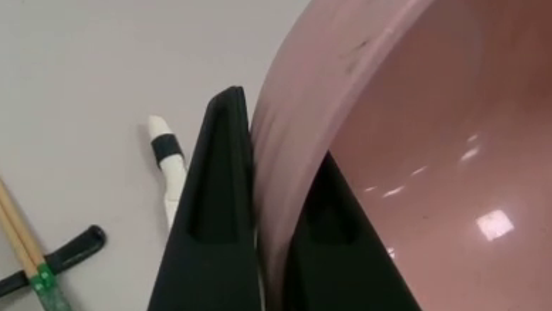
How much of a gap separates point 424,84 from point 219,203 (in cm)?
9.0

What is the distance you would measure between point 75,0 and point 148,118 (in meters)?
0.266

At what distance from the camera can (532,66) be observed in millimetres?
152

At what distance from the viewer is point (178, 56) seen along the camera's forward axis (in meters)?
0.525

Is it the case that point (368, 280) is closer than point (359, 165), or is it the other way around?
point (368, 280)

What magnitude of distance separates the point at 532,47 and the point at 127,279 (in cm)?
27.8

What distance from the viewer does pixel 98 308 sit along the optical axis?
0.989 ft

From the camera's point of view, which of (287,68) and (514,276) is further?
(514,276)

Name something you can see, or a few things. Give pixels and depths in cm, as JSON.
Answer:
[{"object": "white utensil", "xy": [165, 154], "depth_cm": 39.2}]

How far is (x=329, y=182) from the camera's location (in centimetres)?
9.2

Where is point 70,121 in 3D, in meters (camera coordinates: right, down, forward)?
(-0.197, -0.032, 0.422)

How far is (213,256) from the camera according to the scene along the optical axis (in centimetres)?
7.6

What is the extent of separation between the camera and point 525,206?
6.50 inches

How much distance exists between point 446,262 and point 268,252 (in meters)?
0.102

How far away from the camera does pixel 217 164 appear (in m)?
0.095

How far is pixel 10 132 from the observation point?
39.9cm

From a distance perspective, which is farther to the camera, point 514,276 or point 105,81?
point 105,81

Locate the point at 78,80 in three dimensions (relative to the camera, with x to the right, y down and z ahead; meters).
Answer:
(-0.210, -0.080, 0.466)
